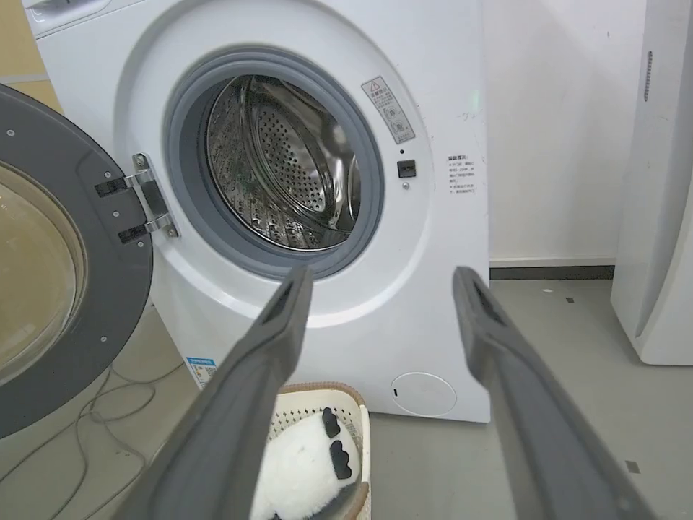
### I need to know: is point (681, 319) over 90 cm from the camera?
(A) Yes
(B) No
B

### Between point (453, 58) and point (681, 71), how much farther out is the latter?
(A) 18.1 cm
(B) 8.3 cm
B

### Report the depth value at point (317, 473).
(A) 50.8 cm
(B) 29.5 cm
A

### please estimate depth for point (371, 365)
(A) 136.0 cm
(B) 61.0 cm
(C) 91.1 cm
B

